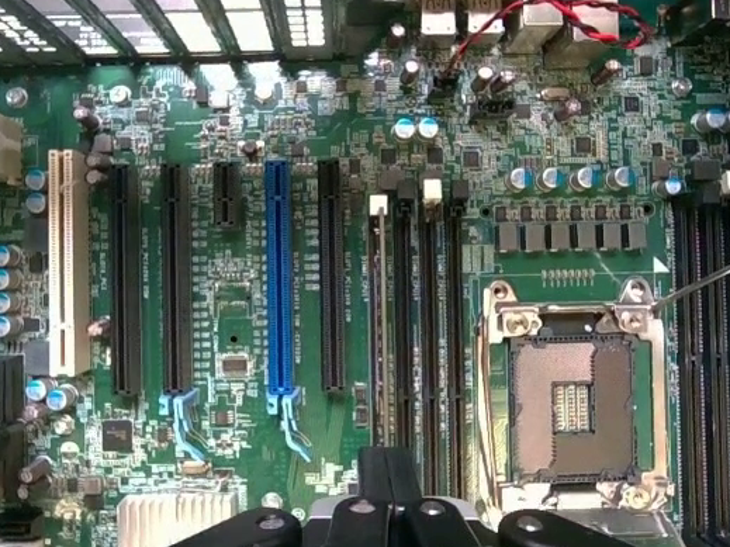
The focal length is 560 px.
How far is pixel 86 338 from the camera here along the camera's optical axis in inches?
8.47

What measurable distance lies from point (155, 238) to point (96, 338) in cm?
4.7

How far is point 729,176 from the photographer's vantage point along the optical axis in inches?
8.39

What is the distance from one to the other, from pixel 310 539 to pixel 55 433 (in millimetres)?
168

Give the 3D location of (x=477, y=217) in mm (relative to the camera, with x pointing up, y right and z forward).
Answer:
(23, 46, 228)

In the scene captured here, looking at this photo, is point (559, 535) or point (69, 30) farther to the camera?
point (69, 30)

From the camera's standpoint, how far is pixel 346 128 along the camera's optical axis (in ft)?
0.740

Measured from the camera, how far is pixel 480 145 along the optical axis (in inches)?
8.99

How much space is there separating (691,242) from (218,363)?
0.648ft

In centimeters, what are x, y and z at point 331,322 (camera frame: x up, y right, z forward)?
(-1.9, -1.3, 21.9)

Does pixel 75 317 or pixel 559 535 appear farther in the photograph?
pixel 75 317

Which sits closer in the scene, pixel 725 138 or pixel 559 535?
pixel 559 535

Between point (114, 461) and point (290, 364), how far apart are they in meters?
0.083

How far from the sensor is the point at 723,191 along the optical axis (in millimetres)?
216

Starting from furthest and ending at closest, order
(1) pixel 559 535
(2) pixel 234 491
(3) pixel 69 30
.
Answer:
(2) pixel 234 491 > (3) pixel 69 30 > (1) pixel 559 535

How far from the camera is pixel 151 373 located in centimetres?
22.1

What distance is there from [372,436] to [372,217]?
88 mm

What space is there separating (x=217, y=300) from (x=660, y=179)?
0.619ft

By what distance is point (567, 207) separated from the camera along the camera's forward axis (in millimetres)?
230

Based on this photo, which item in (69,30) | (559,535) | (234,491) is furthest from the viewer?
(234,491)

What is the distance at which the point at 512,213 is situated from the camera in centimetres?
22.9

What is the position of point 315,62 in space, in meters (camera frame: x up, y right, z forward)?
(0.087, -0.020, 0.225)

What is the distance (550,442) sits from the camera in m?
0.228
